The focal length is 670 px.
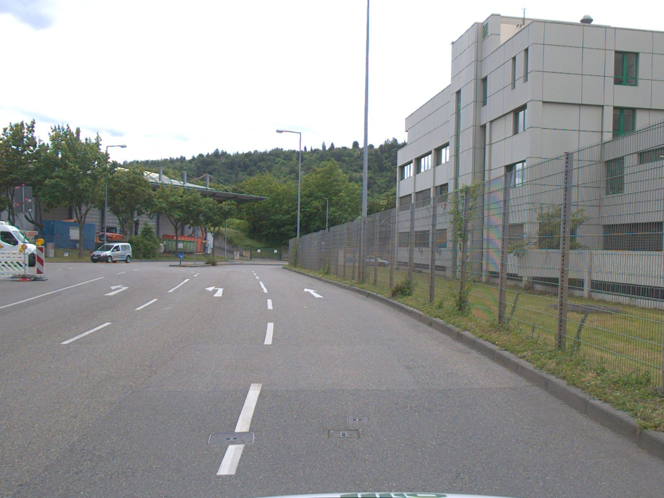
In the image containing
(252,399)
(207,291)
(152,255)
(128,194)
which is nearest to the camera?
(252,399)

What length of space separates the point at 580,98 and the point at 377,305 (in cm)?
3096

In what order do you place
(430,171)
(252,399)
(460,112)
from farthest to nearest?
1. (430,171)
2. (460,112)
3. (252,399)

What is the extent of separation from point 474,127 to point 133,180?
3925 cm

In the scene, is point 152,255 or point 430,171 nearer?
point 430,171

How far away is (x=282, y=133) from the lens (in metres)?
57.6

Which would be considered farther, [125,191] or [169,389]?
[125,191]

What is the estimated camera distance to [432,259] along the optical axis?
641 inches

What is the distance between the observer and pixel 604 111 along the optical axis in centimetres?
4364

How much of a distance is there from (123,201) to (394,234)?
62144mm

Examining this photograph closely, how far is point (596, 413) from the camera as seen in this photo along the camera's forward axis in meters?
6.11

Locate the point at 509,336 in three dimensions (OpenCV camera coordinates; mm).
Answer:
(2658, 1251, 9933)

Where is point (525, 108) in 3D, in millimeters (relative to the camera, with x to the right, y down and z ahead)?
(13083, -9083, 44894)

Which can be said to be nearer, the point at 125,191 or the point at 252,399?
the point at 252,399

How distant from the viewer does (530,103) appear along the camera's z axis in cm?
4322

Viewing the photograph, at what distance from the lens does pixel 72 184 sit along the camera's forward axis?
63073mm

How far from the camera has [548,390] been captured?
7.22 meters

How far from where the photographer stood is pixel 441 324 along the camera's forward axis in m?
12.6

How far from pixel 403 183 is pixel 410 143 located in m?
5.36

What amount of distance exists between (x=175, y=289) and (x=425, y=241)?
10.8m

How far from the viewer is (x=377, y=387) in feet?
24.7

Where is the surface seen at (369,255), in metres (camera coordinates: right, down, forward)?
(1.40, 0.23, 25.19)

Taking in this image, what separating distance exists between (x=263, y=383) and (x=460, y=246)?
719cm
